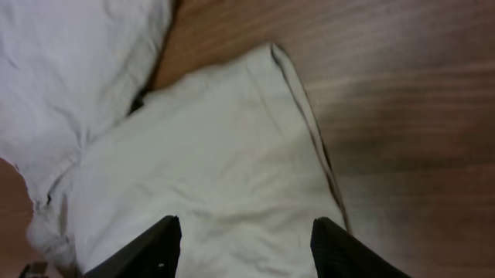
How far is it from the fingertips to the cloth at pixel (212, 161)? ~19.8 centimeters
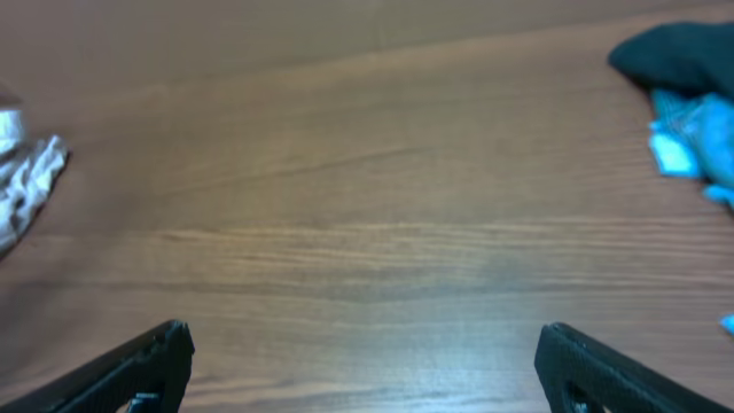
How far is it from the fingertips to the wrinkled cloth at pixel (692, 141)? ~42.6 centimeters
